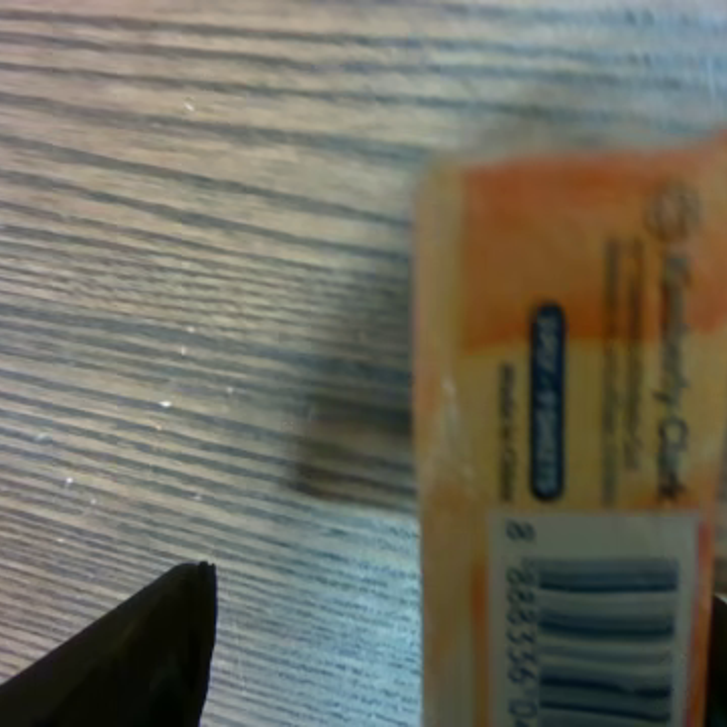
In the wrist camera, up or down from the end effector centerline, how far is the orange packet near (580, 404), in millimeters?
Up: 49 mm.
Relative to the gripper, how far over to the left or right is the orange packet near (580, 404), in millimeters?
Right: 11 mm.
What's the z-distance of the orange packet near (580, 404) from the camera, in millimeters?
47 mm.
